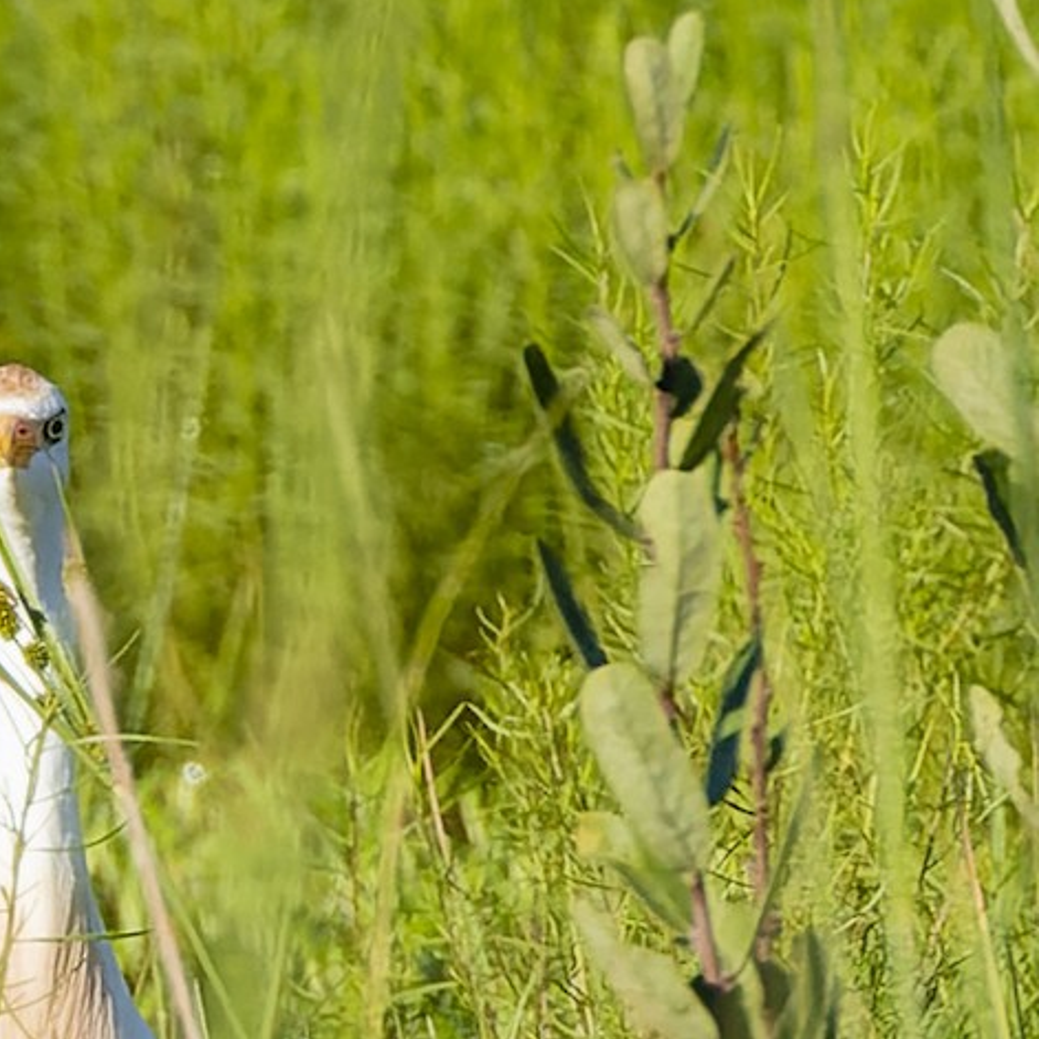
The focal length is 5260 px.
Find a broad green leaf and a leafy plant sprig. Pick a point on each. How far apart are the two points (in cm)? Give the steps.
Broad green leaf: pixel (680, 574), depth ≈ 165.4 cm
Leafy plant sprig: pixel (695, 938), depth ≈ 167.3 cm
Offset across the image ≈ 11.4 cm
Depth offset = 167.3 - 165.4 = 1.9 cm
Straight-line distance = sqrt(offset across the image^2 + depth offset^2) = sqrt(11.4^2 + 1.9^2) = 11.6 cm
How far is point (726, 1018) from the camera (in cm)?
167.6
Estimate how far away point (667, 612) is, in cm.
166.3
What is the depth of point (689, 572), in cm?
165.4
